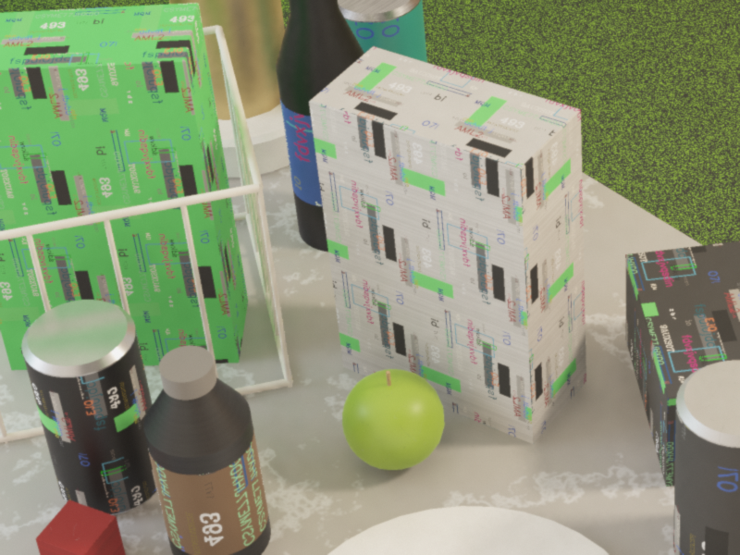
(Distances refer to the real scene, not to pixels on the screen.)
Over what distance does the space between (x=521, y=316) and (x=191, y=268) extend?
8.76 inches

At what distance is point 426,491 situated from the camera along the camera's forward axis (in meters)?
1.153

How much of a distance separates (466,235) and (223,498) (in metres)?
0.203

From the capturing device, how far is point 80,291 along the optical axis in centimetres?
122.4

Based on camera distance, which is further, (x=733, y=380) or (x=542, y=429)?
(x=542, y=429)

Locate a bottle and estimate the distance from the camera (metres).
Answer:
[205, 461], 1.059 metres

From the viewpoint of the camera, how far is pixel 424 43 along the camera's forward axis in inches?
54.54

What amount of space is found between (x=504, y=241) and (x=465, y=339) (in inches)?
3.67

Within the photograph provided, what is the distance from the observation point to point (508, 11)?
9.773ft

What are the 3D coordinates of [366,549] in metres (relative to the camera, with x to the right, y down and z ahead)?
(-0.002, 0.156, 1.104)

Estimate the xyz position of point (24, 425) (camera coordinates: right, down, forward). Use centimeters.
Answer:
(-22.1, 9.5, 122.9)

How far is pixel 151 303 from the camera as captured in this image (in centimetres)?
122.8

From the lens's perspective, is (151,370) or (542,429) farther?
(151,370)

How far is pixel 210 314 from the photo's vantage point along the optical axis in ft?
4.038

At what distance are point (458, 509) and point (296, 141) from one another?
299 mm

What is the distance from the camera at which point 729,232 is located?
8.250ft

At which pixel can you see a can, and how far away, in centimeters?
(92, 403), 109.8 centimeters

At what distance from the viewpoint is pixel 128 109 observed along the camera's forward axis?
113.2cm
